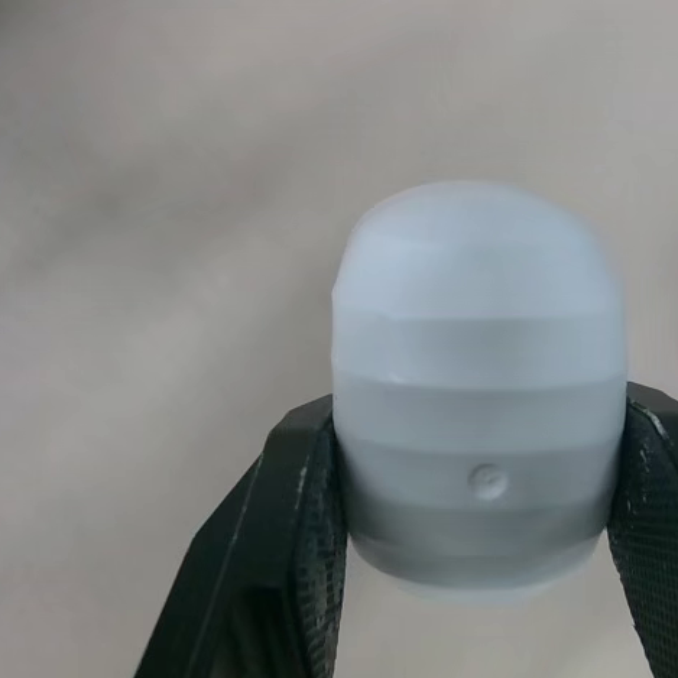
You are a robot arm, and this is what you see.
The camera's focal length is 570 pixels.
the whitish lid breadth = 41 mm
